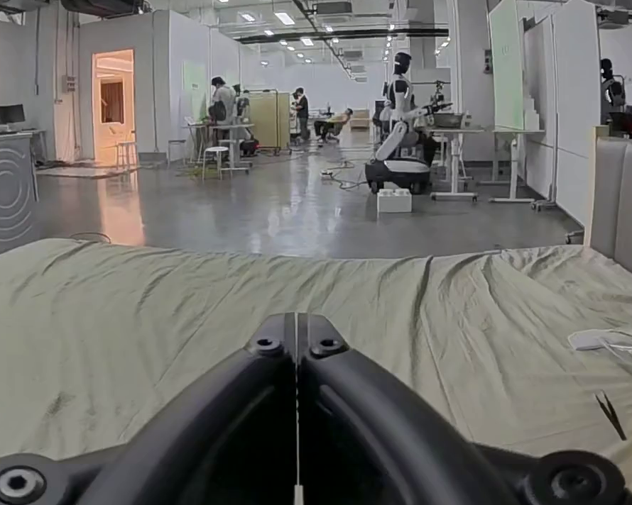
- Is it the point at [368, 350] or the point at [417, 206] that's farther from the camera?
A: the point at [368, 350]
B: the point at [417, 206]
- B
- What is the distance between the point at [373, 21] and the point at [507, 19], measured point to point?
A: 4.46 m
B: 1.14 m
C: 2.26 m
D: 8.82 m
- A
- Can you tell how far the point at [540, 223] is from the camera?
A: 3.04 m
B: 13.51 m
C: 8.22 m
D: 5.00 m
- A
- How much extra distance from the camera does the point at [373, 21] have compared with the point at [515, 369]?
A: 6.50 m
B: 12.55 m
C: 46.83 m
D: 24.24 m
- A
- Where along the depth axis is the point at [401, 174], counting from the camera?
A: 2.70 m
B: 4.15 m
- B
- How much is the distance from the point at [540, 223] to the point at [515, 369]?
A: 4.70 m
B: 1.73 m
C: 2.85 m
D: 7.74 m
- C
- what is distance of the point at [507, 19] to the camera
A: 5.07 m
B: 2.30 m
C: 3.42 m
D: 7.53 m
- C
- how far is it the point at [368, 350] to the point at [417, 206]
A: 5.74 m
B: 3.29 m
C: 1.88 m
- B
